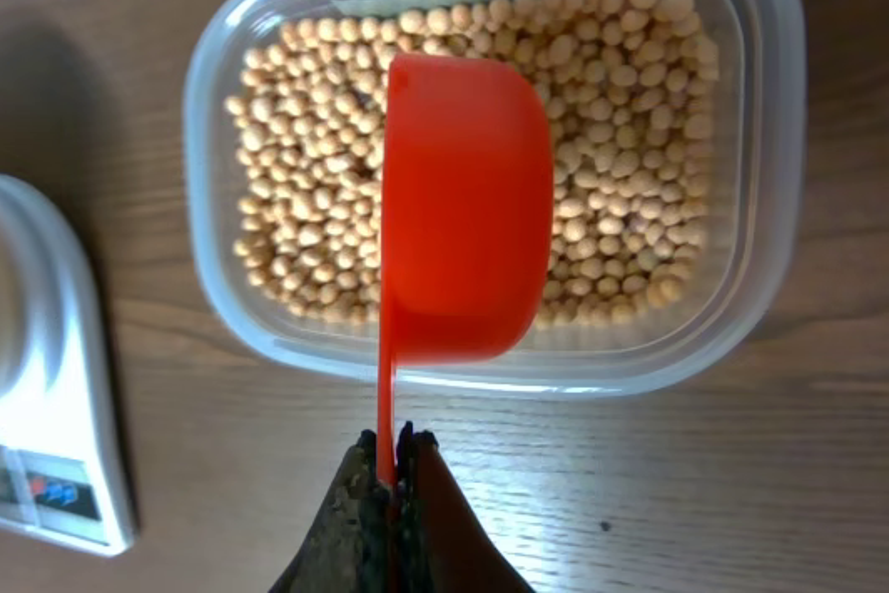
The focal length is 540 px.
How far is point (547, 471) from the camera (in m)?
0.211
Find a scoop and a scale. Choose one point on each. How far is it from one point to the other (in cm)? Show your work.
Scoop: at (468, 139), depth ≈ 9.4 cm
Scale: at (40, 486), depth ≈ 32.2 cm
Offset in the image plane ≈ 26.0 cm
Depth offset = 32.2 - 9.4 = 22.8 cm
Total distance = sqrt(offset in the image plane^2 + depth offset^2) = sqrt(26.0^2 + 22.8^2) = 34.6 cm
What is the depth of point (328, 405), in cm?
25.0
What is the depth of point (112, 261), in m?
0.296
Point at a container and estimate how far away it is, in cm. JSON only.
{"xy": [572, 359], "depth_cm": 14.3}
